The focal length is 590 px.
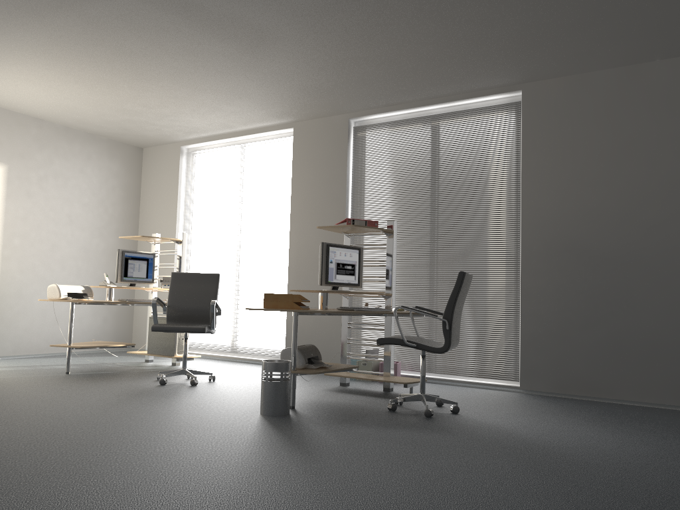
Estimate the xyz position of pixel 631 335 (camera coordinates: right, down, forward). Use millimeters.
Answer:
(2518, 698, 5092)

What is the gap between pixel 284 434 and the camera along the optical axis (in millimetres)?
3518

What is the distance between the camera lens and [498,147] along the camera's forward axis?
5933 mm

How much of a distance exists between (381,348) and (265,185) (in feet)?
8.87

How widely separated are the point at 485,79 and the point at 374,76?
3.53ft

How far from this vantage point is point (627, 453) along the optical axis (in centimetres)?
331

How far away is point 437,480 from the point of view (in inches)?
106

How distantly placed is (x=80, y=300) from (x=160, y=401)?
2.07 m

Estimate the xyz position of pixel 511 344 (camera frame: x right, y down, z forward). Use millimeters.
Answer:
(1661, 871, 5699)

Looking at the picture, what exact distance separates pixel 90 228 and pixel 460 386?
5.35 m

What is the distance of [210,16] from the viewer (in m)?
4.60

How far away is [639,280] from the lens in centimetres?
509

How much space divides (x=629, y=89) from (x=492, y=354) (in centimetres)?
274

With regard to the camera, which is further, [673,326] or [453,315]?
[673,326]

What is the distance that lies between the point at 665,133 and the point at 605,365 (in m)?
2.08

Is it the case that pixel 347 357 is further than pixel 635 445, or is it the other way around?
pixel 347 357

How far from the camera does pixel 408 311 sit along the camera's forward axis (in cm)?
510

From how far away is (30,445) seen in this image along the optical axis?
10.1 feet

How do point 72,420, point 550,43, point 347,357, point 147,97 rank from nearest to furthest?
point 72,420, point 550,43, point 347,357, point 147,97

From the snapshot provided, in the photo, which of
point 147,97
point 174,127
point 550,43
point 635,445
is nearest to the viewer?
point 635,445

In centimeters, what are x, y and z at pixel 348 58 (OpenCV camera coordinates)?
(7, -177, 530)

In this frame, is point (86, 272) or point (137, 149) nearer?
point (86, 272)

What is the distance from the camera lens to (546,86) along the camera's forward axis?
566cm
